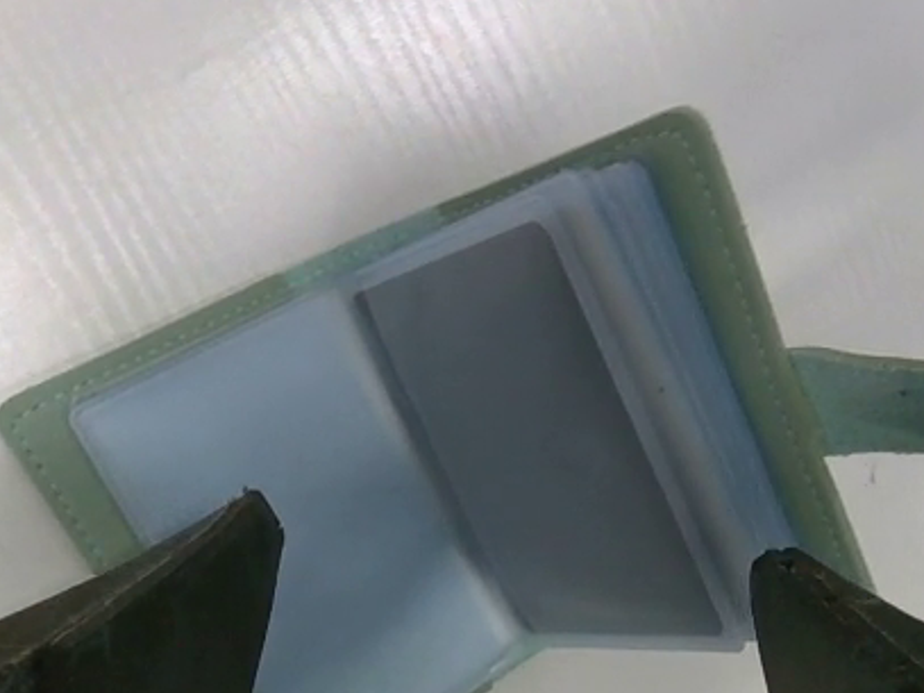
The dark rectangular credit card is at a depth of 174 millimetres.
The physical length of the dark rectangular credit card comes to roughly 86 millimetres.
